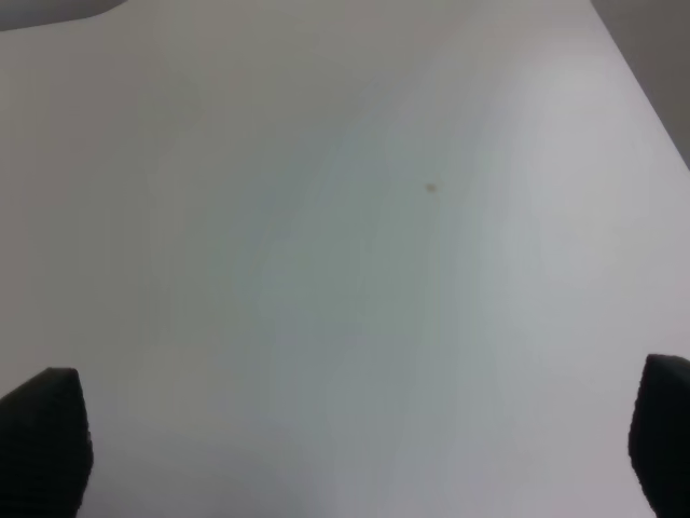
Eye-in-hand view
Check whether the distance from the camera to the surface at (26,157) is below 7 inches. No
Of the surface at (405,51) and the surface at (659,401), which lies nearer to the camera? The surface at (659,401)
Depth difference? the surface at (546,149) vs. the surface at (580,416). 4.5 inches
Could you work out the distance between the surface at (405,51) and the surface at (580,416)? 12.3 inches
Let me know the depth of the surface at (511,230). 15.4 inches
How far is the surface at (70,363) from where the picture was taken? 13.9 inches
